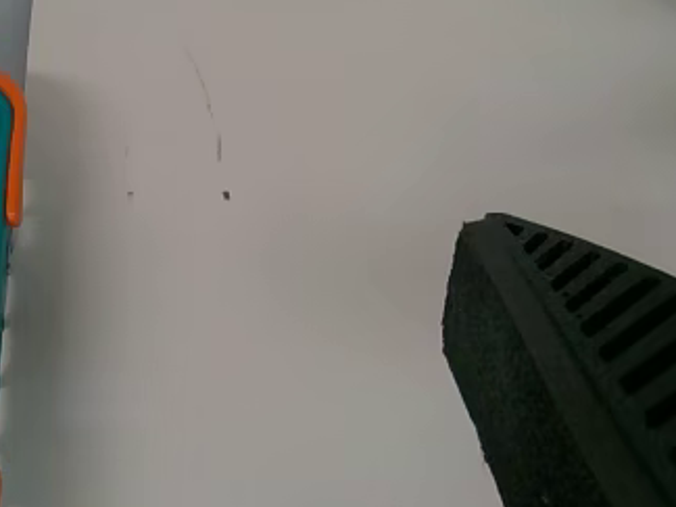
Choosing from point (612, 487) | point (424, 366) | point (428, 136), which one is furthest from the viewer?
point (428, 136)

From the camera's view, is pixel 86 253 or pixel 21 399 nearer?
pixel 21 399

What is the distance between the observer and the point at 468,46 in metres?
0.56

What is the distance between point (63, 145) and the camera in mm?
488

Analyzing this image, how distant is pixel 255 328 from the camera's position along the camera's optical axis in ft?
1.46

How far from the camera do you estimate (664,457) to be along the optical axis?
0.261ft

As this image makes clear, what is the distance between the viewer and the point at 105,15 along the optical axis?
544 millimetres

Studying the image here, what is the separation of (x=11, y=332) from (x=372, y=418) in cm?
19.6

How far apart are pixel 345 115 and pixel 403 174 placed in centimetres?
5.5

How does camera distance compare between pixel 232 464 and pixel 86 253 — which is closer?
pixel 232 464

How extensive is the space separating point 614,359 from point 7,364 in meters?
0.39

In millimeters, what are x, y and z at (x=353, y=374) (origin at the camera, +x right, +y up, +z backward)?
(7, -62, -440)

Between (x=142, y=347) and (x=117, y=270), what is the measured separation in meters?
0.05

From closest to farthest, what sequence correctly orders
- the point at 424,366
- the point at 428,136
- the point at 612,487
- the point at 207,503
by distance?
the point at 612,487, the point at 207,503, the point at 424,366, the point at 428,136

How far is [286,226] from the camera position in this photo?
1.568 feet

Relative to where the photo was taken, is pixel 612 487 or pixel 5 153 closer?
pixel 612 487

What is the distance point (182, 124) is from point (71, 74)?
0.286 ft

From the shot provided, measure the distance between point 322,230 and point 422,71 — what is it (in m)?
0.14

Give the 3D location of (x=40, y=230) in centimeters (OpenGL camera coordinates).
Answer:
(-17.3, 1.3, -45.8)

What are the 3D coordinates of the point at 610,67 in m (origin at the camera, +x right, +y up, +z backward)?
(0.180, 0.125, -0.567)

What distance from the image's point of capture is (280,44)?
546mm

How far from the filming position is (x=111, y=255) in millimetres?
456

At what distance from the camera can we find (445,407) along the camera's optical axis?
1.435 feet
